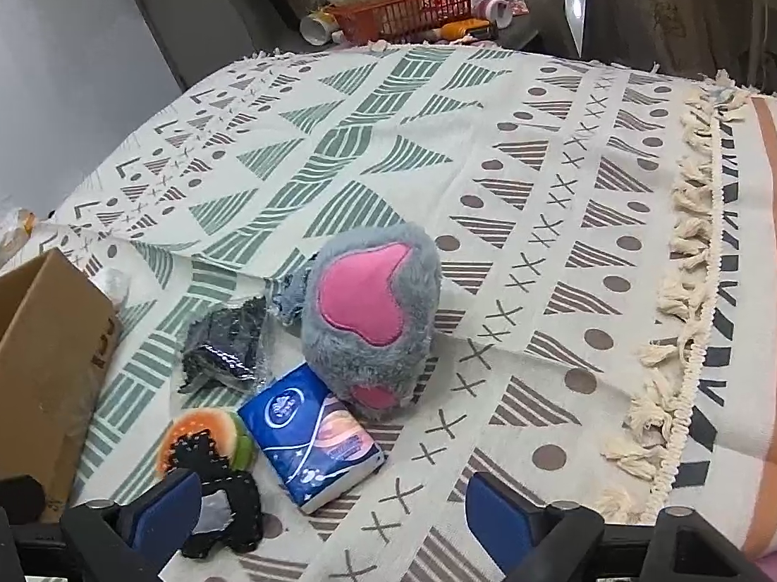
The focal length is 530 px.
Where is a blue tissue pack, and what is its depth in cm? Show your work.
Pixel: (307, 434)
Edges: (271, 464), (348, 409)
Span in pixels = √((348 - 271)² + (464 - 409)²) = 95 px
Physical span ≈ 5.0 cm
Depth = focal length · physical span / span in pixels = 530 · 5.0 / 95 = 27.9 cm
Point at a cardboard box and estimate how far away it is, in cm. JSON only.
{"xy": [1, 399], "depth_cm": 28.8}
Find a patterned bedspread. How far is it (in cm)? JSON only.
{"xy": [558, 183], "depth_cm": 36.4}
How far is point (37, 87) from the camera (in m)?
1.27
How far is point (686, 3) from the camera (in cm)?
51.8
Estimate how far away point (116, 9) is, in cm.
136.1
